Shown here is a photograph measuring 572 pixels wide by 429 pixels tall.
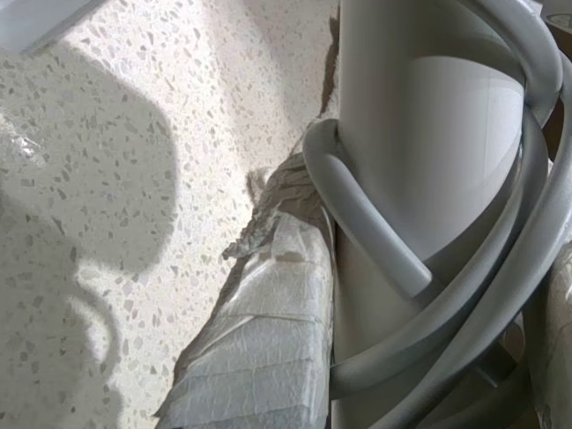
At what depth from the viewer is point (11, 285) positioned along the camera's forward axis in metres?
0.221

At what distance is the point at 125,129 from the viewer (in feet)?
0.919

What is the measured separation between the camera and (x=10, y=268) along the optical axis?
221mm

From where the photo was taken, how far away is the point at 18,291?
22.3 cm

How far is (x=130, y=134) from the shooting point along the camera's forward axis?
0.924ft

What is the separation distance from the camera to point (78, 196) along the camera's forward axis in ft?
0.827

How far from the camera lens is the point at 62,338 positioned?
0.235 m

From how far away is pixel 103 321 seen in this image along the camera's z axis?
0.252 m
